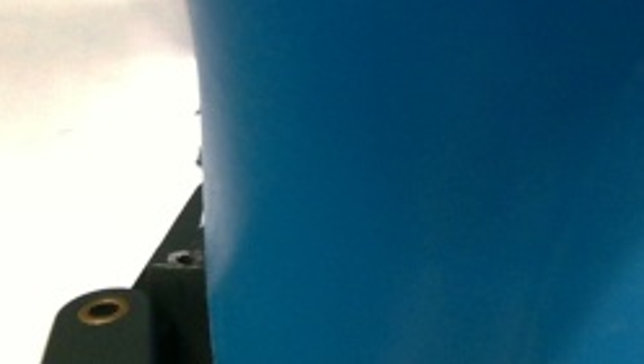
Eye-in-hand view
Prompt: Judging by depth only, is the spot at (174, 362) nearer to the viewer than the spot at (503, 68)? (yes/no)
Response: No.

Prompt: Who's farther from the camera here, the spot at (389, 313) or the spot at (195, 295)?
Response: The spot at (195, 295).

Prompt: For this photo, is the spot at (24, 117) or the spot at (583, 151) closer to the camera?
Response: The spot at (583, 151).

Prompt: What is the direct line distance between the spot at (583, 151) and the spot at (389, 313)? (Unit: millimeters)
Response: About 22 mm.

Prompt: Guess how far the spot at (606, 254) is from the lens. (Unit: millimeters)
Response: About 48 mm.

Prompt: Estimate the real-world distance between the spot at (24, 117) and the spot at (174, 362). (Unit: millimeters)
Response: About 266 mm.

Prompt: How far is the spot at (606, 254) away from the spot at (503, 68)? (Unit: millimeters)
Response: About 20 mm.

